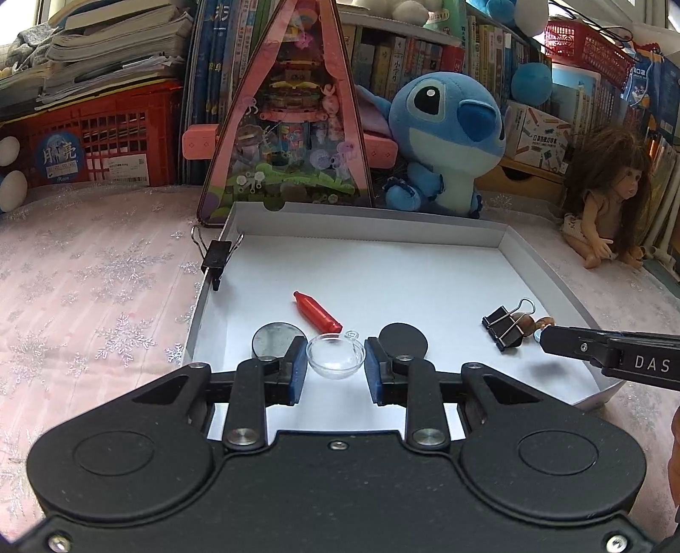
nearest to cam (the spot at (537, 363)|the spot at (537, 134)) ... the spot at (537, 363)
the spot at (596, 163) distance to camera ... 34.3 centimetres
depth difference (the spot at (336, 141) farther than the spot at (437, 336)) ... 6.8 centimetres
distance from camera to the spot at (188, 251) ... 25.3 centimetres
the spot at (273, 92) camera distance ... 25.7 centimetres
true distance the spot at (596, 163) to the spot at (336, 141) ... 39.9 centimetres
